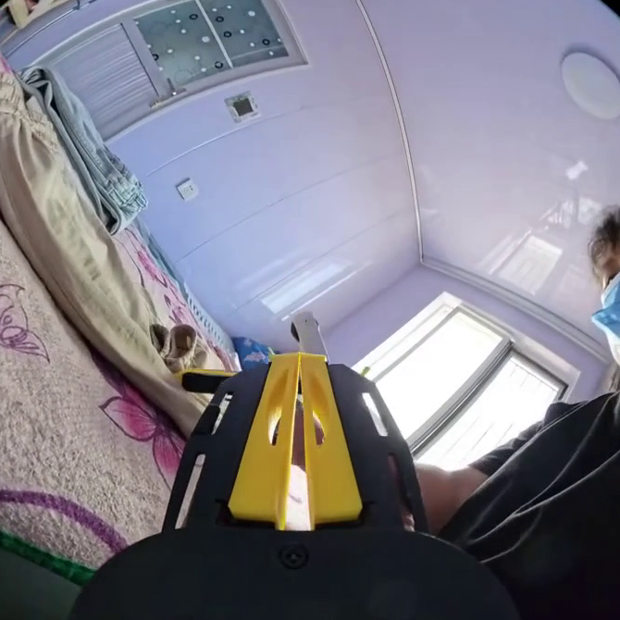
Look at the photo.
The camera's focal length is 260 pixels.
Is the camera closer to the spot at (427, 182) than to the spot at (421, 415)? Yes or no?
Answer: No
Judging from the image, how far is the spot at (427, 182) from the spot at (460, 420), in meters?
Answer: 2.53
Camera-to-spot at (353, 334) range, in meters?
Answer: 2.90
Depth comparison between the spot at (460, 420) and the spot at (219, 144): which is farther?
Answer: spot at (460, 420)
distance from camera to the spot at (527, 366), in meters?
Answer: 2.18
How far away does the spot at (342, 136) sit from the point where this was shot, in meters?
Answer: 2.16
